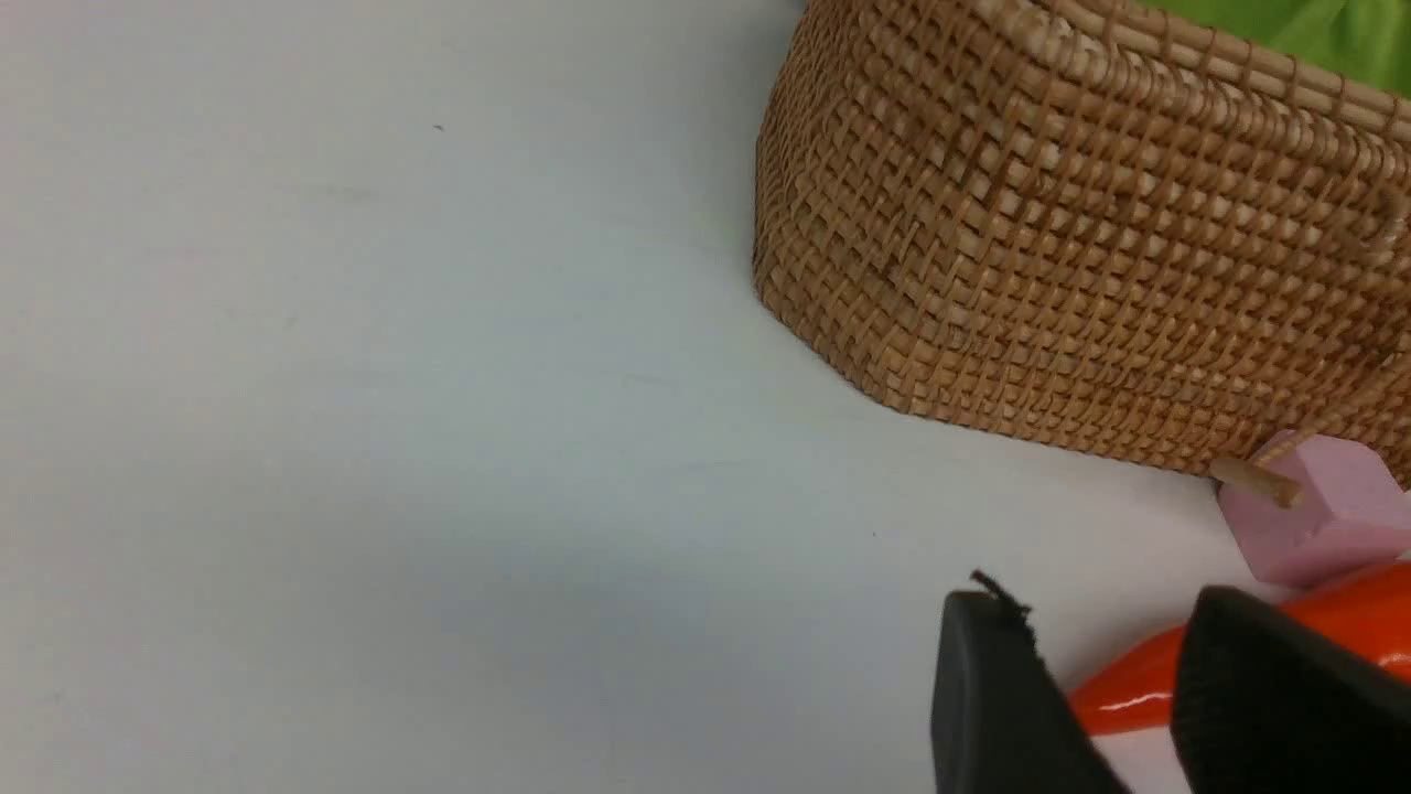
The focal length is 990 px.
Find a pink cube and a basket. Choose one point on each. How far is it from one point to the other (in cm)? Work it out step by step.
Pink cube: at (1345, 530), depth ≈ 29.0 cm
Basket: at (1080, 194), depth ≈ 25.6 cm
Gap in the image plane ≈ 12.7 cm
Depth gap = 29.0 - 25.6 = 3.4 cm
Distance = sqrt(gap in the image plane^2 + depth gap^2) = sqrt(12.7^2 + 3.4^2) = 13.1 cm
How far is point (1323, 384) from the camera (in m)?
0.304
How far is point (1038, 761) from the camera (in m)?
0.081
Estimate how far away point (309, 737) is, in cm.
19.5
